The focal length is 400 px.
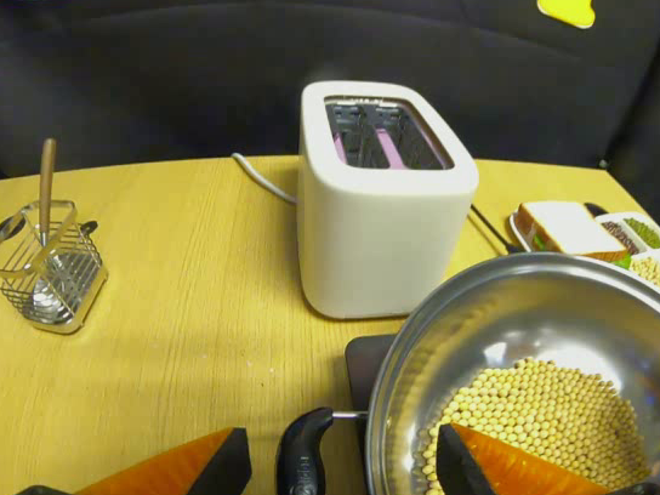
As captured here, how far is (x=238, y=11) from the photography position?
18.10 inches

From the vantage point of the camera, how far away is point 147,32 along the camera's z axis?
450 mm

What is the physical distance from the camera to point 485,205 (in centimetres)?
45.5

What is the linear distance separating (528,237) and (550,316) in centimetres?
18.2

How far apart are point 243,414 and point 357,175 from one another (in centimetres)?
21.3

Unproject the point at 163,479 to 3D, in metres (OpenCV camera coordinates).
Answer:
(-0.052, 0.080, 0.091)

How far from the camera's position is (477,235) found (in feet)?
1.359

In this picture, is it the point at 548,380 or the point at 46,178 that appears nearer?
the point at 548,380

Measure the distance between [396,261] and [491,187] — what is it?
0.284 meters

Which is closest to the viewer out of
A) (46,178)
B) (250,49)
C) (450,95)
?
(46,178)

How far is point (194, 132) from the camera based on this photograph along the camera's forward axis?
1.963ft

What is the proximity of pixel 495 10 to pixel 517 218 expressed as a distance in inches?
17.00

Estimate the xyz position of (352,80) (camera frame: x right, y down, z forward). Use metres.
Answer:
(0.035, -0.310, 0.580)

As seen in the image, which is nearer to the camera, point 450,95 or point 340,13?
point 340,13

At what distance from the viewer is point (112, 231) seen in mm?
423

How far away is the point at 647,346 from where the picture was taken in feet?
0.672

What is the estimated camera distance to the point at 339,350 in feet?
1.037

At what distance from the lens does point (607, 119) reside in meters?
0.664

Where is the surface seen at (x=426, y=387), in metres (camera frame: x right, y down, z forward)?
(0.055, 0.091, 0.204)

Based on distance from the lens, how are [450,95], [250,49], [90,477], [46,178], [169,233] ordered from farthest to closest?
[450,95]
[250,49]
[169,233]
[46,178]
[90,477]

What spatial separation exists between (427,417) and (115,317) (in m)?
0.292

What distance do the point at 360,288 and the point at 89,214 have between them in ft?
1.270

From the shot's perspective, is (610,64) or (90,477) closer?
(90,477)
